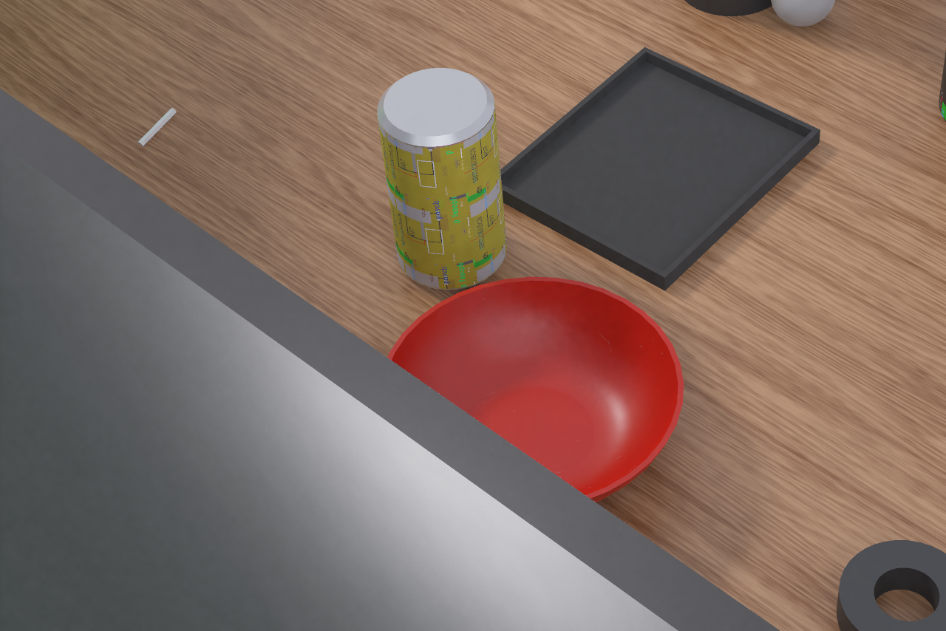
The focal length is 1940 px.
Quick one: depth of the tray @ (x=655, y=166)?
120.5 centimeters
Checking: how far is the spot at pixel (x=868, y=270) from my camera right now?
113.6 centimeters
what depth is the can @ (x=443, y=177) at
107.7 centimeters
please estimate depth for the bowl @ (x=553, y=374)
109.2 centimeters
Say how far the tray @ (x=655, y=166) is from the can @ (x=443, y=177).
18.2 centimeters
